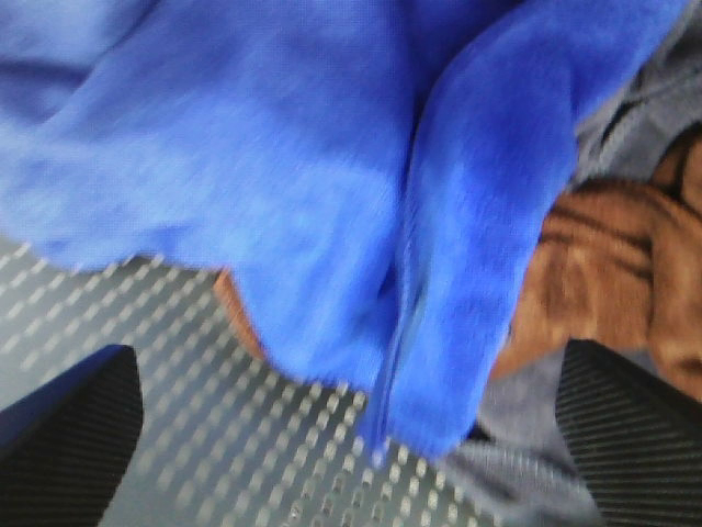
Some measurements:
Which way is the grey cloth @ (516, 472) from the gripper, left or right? right
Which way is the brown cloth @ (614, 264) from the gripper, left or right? right
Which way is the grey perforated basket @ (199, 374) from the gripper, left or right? left
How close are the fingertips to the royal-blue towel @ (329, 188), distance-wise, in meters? around 0.076 meters
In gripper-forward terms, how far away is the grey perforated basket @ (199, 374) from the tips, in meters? around 0.110 meters
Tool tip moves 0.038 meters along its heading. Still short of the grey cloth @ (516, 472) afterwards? yes
